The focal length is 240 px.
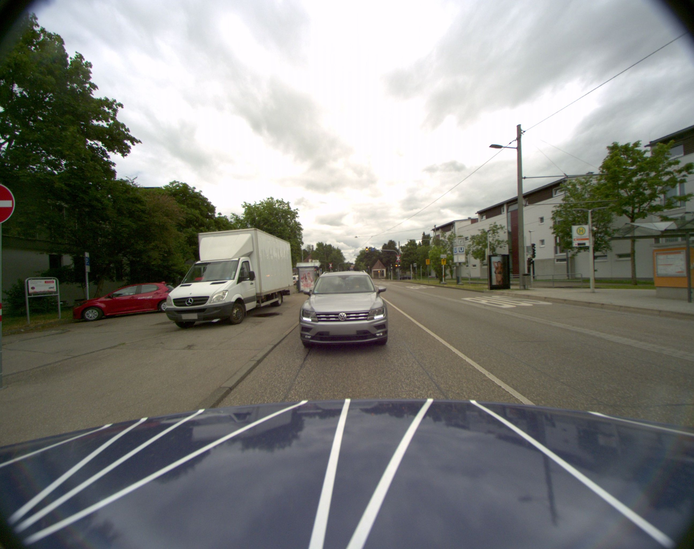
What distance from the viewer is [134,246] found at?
1393cm

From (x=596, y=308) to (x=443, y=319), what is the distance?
553cm

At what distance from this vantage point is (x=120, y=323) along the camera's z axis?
990 centimetres

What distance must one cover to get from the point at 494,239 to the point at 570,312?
96.4ft

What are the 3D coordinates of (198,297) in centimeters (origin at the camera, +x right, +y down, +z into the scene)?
(-432, 57, 703)

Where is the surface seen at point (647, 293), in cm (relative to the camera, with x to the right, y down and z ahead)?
(1337, 75, 1090)

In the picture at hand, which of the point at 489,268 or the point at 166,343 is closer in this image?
the point at 166,343

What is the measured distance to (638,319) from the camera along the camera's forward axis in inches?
284

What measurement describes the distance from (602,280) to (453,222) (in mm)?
26702

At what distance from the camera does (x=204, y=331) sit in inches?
299

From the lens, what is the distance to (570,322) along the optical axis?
24.4ft

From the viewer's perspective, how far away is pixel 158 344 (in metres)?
6.16

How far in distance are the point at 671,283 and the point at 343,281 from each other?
11.6 meters

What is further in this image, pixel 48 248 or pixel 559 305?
pixel 48 248

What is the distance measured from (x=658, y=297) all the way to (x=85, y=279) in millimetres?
27935

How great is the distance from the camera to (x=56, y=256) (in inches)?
626

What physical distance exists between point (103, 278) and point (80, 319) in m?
6.02

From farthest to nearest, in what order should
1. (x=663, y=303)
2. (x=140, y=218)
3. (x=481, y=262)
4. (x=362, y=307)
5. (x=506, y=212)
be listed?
1. (x=481, y=262)
2. (x=506, y=212)
3. (x=140, y=218)
4. (x=663, y=303)
5. (x=362, y=307)

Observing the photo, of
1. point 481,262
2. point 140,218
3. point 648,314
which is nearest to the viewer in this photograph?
point 648,314

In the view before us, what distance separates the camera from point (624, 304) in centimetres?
869

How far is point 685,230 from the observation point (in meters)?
7.37

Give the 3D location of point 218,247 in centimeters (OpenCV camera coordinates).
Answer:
(-478, -109, 893)
